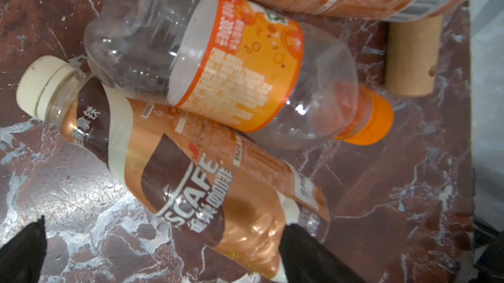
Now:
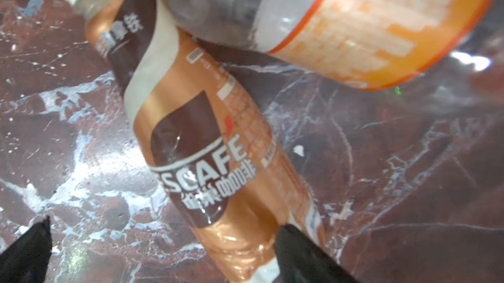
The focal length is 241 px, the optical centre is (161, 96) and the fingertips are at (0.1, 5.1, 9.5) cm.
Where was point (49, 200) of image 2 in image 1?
out of view
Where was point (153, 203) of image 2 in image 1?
[93, 239]
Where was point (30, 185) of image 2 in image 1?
out of view
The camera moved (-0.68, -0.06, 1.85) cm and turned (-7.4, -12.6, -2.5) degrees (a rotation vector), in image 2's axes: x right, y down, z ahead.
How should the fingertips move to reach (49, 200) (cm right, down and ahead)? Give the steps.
Match in image 1: out of view, so can't triangulate
Depth by eye: about 18.0 cm
Right of the camera: about -8.3 cm
Down from the camera: about 7.2 cm
Offset = (right, down, depth) - fingertips = (-8.3, 7.2, 18.0) - (0.1, 5.1, 9.5) = (-8.4, 2.1, 8.5) cm
If I closed now, would that point be between the fingertips? no
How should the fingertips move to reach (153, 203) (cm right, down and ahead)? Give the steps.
Match in image 1: (93, 239)
Lens distortion: small
With the camera's turn undone = (93, 239) rotated by (7.4, 12.6, 2.5) degrees = (145, 194)
Parallax in y = 194 - 203 = -9 px, too small to triangulate
Depth by eye: about 16.9 cm
Right of the camera: about -0.5 cm
Down from the camera: about 7.0 cm
Offset = (right, down, depth) - fingertips = (-0.5, 7.0, 16.9) - (0.1, 5.1, 9.5) = (-0.6, 1.9, 7.4) cm
If I closed now, would that point be between the fingertips? no
